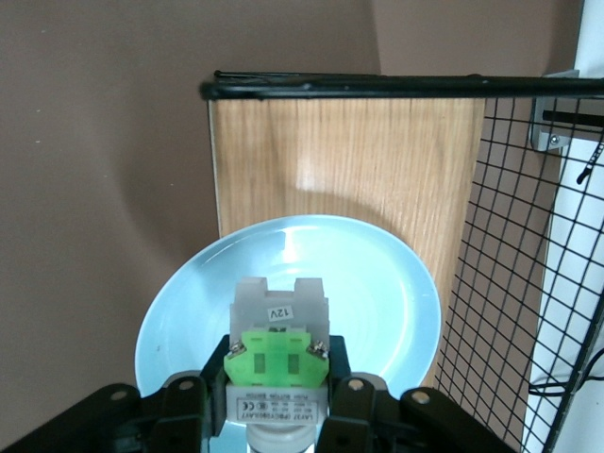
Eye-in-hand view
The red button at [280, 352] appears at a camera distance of 5 inches.
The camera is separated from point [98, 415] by 4 inches.
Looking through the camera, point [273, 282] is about 8 inches away.
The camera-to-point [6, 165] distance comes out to 12 inches.
